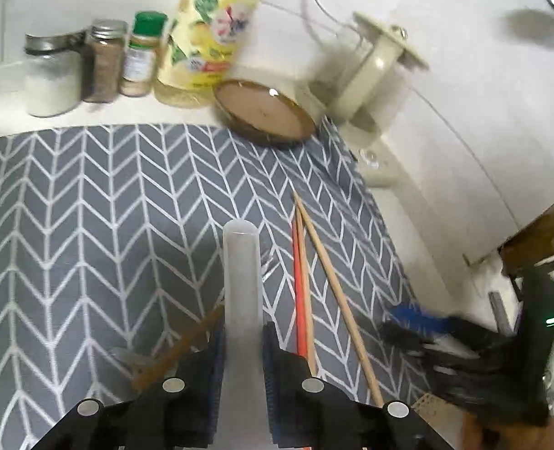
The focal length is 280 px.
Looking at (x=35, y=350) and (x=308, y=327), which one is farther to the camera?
(x=308, y=327)

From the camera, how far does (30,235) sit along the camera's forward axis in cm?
15.0

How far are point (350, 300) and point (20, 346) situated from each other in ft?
0.916

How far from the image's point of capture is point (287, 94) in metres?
0.416

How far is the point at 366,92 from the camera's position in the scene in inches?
11.19

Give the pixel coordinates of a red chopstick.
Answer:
(297,289)

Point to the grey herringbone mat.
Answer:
(85, 225)

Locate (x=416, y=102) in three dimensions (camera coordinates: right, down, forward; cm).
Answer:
(24.2, -21.5, 40.7)

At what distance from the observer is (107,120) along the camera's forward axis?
25.7 cm

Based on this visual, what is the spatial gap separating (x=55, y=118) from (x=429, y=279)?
531 mm

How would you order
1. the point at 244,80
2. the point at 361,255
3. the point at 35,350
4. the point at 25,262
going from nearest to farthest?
the point at 35,350, the point at 25,262, the point at 361,255, the point at 244,80

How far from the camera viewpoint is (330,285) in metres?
0.260

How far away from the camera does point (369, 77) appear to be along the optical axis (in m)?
0.273

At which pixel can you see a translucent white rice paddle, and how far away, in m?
(242,298), 0.130 m

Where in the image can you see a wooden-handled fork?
(176,348)

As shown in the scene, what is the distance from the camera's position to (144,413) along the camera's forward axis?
0.186 feet

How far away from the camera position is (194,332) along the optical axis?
0.575 ft

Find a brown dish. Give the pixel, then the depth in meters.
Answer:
(267, 112), 0.381 meters

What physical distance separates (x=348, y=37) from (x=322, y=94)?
14.7cm

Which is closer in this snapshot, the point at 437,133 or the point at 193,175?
the point at 193,175

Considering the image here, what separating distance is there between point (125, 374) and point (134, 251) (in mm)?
90

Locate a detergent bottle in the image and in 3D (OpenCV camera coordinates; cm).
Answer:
(212, 30), at (-6.1, -21.6, 24.7)

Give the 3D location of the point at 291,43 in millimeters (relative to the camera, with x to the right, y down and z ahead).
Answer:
(33, -304, 397)
